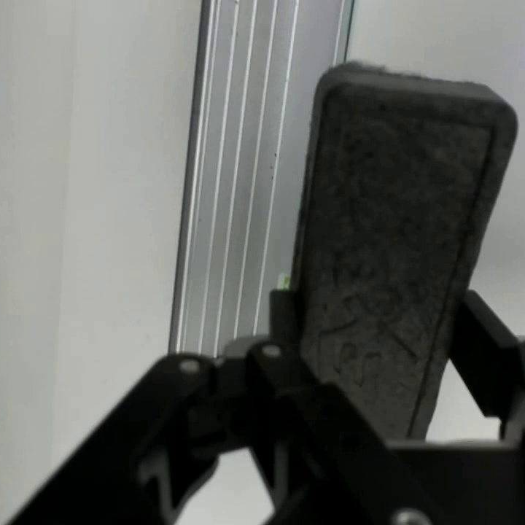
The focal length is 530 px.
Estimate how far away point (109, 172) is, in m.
0.422
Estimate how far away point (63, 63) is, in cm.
45.6
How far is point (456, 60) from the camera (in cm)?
26.6
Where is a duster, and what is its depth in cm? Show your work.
Pixel: (400, 204)
Endpoints: (297, 239), (473, 268)
Span in the image = sqrt((473 - 297)**2 + (268 - 239)**2) = 178 px
True span ~ 5.2 cm
Depth = focal length * true span / span in the image = 530 * 5.2 / 178 = 15.5 cm
